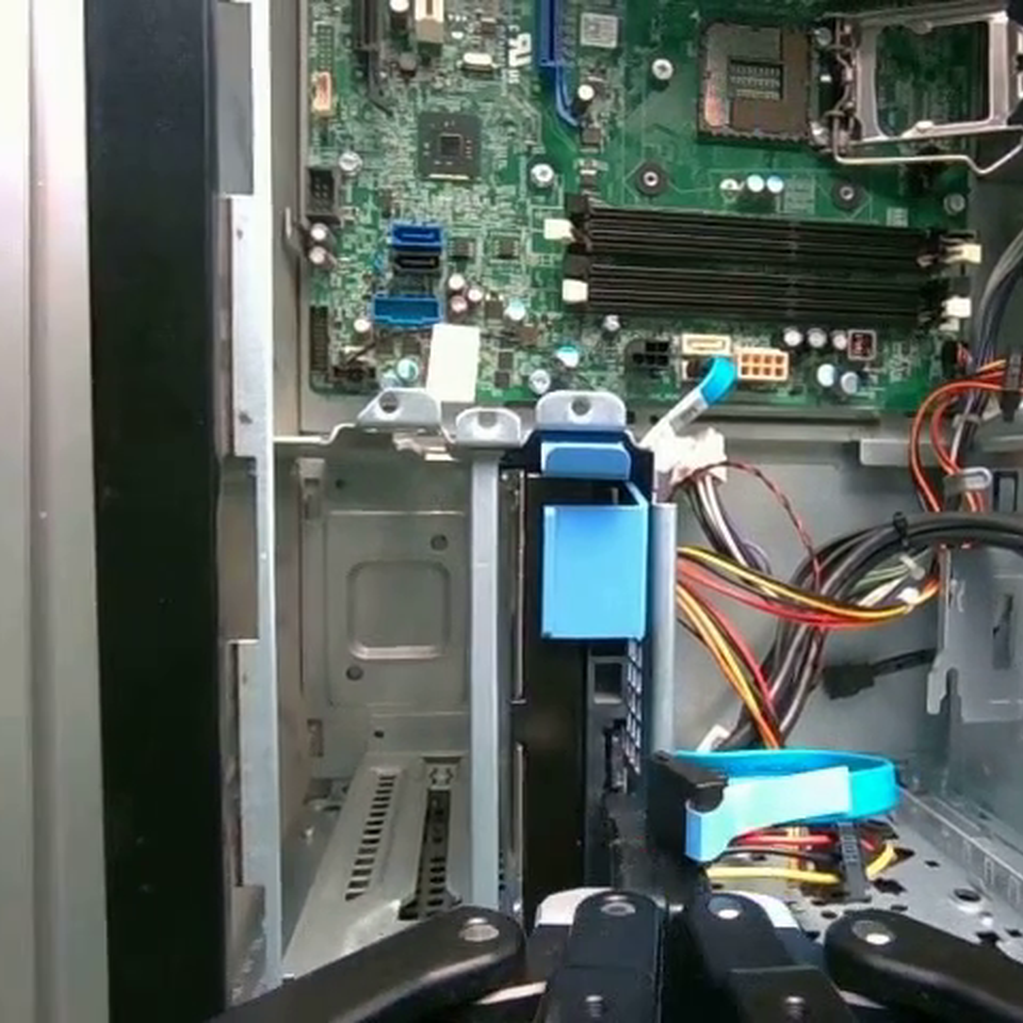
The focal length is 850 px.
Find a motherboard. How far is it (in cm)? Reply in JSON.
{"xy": [570, 192], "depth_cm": 28.1}
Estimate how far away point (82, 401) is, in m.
0.297
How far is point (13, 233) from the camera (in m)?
0.290
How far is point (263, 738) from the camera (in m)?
0.149
